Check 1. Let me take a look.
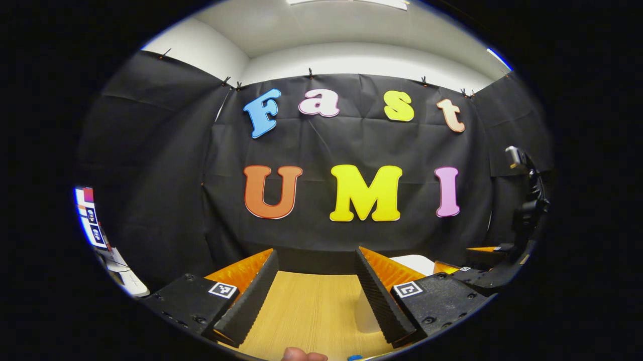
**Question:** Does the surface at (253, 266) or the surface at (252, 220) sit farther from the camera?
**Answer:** The surface at (252, 220).

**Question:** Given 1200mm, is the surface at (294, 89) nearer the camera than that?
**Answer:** Yes.

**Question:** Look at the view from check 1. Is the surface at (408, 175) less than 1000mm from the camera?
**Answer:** Yes.

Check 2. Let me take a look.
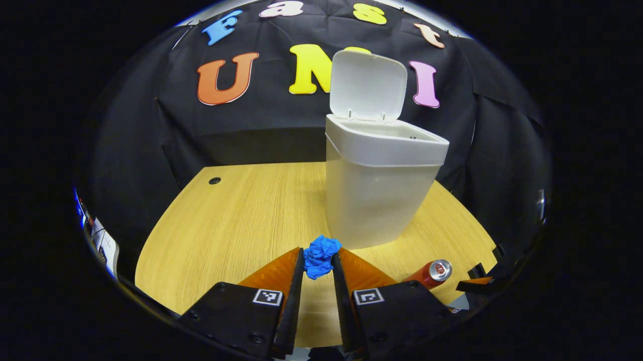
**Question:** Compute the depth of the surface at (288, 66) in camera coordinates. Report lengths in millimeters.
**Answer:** Around 448mm.

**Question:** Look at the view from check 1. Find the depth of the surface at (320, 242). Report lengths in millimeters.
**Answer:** Around 683mm.

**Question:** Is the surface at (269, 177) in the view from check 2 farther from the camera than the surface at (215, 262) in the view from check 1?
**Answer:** No.

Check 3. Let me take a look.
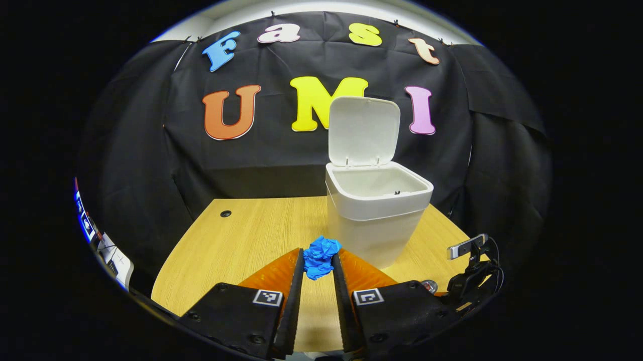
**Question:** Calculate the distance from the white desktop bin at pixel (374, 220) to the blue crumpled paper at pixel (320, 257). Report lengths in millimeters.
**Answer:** Around 148mm.

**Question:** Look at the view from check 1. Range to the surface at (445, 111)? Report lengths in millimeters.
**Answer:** Around 608mm.

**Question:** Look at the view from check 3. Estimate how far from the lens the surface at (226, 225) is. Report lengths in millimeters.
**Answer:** Around 527mm.

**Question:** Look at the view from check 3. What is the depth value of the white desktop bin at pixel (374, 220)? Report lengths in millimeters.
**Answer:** Around 246mm.

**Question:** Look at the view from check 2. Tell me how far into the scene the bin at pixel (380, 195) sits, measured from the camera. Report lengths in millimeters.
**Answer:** Around 227mm.

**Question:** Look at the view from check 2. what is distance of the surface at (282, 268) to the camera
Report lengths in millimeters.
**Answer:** Around 102mm.

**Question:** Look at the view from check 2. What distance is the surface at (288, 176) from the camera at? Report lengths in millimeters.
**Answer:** Around 592mm.

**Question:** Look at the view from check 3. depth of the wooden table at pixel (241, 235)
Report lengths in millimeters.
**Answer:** Around 487mm.

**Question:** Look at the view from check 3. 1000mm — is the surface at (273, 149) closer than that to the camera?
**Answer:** Yes.

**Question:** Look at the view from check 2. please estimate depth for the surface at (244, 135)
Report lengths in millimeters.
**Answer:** Around 582mm.

